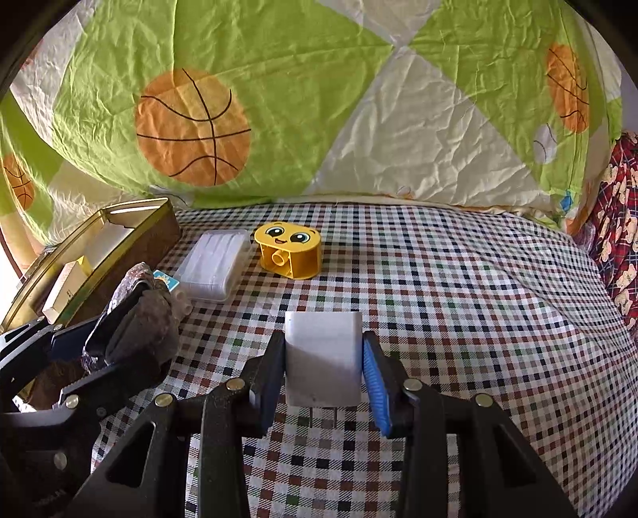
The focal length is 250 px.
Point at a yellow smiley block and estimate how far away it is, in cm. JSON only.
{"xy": [291, 249], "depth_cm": 19.3}
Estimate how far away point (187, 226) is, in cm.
28.7
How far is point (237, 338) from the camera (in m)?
0.17
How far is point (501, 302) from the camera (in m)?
0.18
